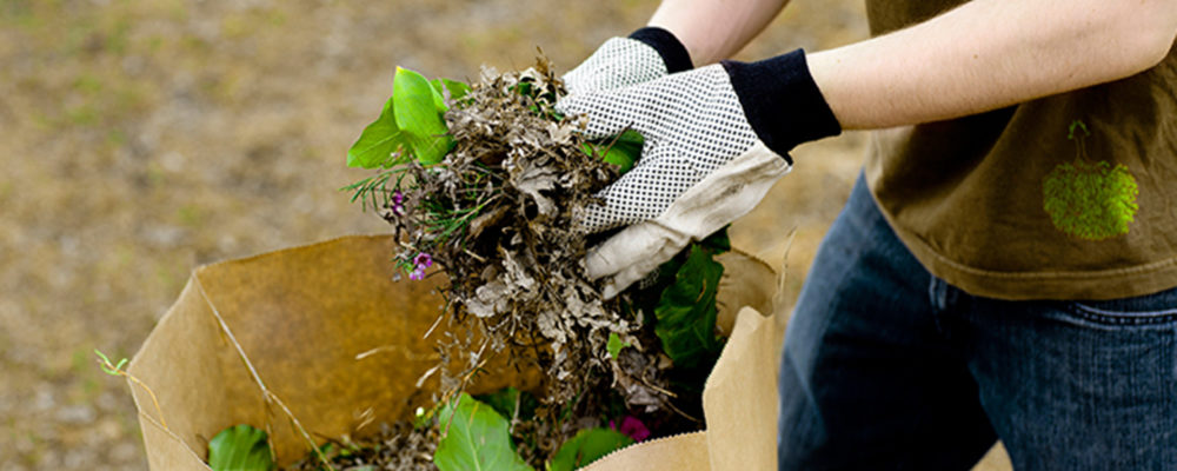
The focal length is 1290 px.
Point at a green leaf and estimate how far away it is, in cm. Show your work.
Pixel: (690, 310)
Opposite edges: (680, 366), (702, 245)
Span in pixels = √((702 − 680)² + (366 − 245)²) = 123 px
Real span ≈ 9.1 cm
Distance from the camera = focal length × real span / span in pixels = 1290 × 9.1 / 123 = 95.4 cm
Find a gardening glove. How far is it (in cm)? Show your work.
Pixel: (695, 154)
Opposite edges: (586, 258), (808, 67)
Span in pixels = √((808 − 586)² + (258 − 67)²) = 293 px
Real span ≈ 20.5 cm
Distance from the camera = focal length × real span / span in pixels = 1290 × 20.5 / 293 = 90.3 cm
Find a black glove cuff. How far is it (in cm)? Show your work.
Pixel: (782, 101)
Opposite edges: (725, 60), (820, 138)
Span in pixels = √((820 − 725)² + (138 − 60)²) = 123 px
Real span ≈ 8.5 cm
Distance from the camera = focal length × real span / span in pixels = 1290 × 8.5 / 123 = 89.1 cm
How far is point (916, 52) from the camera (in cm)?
85.4
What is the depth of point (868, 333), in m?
1.200
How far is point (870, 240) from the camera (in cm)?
118.5
